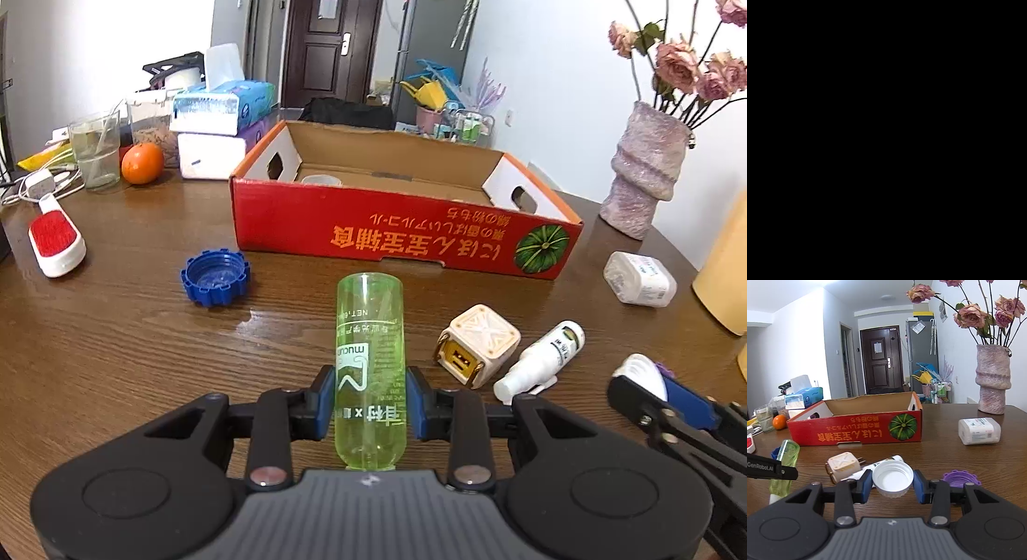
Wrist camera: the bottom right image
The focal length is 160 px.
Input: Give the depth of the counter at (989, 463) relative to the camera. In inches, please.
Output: 9.2
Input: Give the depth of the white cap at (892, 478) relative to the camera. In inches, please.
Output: 5.2
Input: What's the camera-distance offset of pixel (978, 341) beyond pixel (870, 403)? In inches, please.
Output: 17.9
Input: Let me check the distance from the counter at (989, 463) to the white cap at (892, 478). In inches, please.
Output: 8.0
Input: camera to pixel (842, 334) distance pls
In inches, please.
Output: 132.6
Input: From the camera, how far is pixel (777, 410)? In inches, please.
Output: 23.8
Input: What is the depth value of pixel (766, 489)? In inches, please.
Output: 8.5
